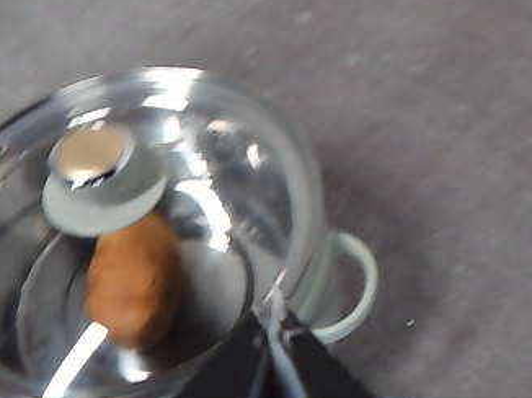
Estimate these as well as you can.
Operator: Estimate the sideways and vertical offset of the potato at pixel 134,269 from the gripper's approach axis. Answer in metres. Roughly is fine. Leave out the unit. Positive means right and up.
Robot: (-0.08, -0.14)
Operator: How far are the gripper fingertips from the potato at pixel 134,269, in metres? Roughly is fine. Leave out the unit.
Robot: 0.32
